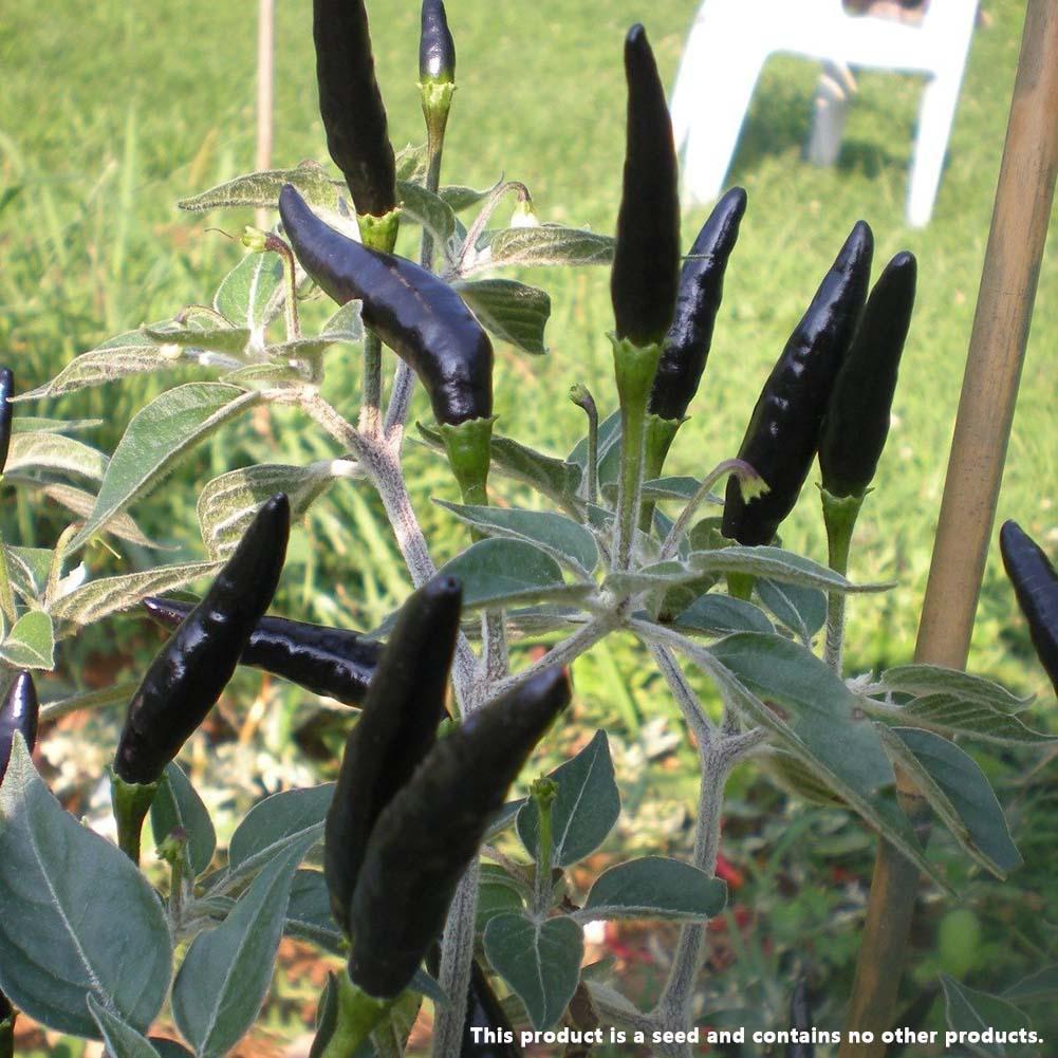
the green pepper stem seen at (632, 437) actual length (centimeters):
4
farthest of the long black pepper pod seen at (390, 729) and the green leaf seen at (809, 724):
green leaf
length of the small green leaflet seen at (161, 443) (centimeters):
5
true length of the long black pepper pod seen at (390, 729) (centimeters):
6
